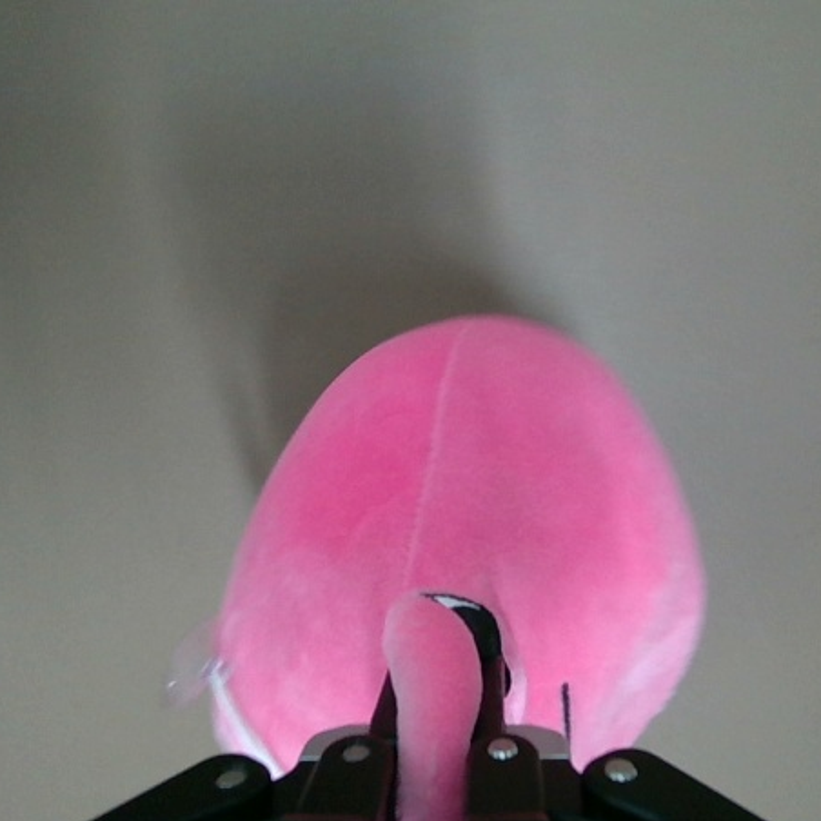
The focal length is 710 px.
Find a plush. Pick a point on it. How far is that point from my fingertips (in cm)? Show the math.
Where the fingertips would meet: at (446, 694), depth ~ 16.4 cm
Plush: at (478, 464), depth ~ 19.0 cm
Ahead = object depth - fingertip depth = 19.0 - 16.4 = 2.6 cm
Right of the fingertips ~ 0.7 cm
Down from the fingertips ~ -5.3 cm
Straight-line distance = sqrt(ahead**2 + right**2 + down**2) = sqrt(2.6**2 + 0.7**2 + (-5.3)**2) = 5.9 cm
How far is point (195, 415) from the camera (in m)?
0.328
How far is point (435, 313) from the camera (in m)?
0.325
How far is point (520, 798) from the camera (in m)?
0.101
